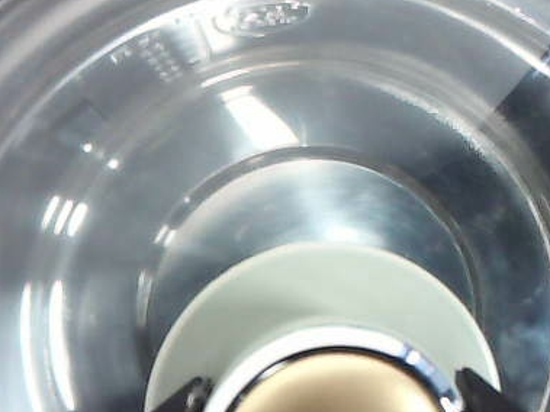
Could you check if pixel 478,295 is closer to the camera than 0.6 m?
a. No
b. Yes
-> b
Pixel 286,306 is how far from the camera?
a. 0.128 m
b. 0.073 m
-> a
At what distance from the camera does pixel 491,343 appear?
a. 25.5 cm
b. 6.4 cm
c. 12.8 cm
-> a
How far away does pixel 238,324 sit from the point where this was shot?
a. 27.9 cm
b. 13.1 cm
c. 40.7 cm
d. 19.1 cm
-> b
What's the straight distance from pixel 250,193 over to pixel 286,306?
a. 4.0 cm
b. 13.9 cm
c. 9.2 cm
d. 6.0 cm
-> b
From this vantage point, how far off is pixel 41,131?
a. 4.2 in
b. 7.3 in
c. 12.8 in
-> b
